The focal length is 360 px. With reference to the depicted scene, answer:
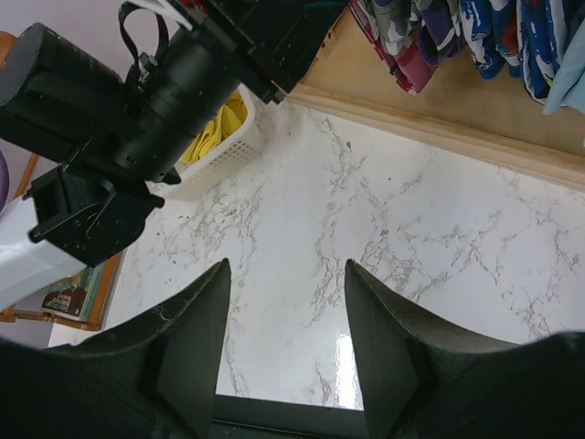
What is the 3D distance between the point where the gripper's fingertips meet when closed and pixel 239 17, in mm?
171

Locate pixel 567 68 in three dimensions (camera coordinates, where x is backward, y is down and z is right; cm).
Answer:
(-27.0, -11.6, 21.2)

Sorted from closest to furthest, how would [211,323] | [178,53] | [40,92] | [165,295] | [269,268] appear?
[211,323], [40,92], [178,53], [269,268], [165,295]

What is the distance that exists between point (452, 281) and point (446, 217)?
85mm

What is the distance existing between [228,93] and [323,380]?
1.261ft

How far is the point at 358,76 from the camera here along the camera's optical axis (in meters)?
0.609

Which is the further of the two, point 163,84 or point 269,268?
point 269,268

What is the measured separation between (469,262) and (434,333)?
1.349ft

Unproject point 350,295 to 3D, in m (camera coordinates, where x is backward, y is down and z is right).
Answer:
(-0.134, 0.028, 0.022)

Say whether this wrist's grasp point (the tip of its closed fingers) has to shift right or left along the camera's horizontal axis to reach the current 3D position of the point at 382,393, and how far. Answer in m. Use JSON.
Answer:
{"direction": "right", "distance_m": 0.025}

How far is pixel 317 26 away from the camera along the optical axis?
10.37 inches

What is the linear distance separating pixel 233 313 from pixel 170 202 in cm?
29.2

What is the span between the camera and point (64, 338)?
0.758 m

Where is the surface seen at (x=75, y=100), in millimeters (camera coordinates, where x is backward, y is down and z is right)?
(-222, -75, -135)

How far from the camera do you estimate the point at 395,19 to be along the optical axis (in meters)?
0.304

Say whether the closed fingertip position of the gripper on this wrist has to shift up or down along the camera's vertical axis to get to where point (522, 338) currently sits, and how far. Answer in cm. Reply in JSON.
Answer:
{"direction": "down", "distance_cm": 11.0}

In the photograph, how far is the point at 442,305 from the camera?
1.437 ft

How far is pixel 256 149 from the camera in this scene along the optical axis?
25.23 inches

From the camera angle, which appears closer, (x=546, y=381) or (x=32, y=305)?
(x=546, y=381)

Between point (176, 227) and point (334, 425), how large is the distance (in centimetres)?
45.3

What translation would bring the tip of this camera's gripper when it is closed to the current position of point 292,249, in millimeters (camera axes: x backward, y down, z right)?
(-417, 25, 4)

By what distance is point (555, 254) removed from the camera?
1.313 ft

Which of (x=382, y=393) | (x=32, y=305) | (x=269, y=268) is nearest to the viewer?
(x=382, y=393)

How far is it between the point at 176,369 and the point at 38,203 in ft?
0.866

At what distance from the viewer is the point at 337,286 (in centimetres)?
51.0

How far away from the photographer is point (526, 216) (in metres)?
0.425

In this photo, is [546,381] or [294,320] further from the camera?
[294,320]
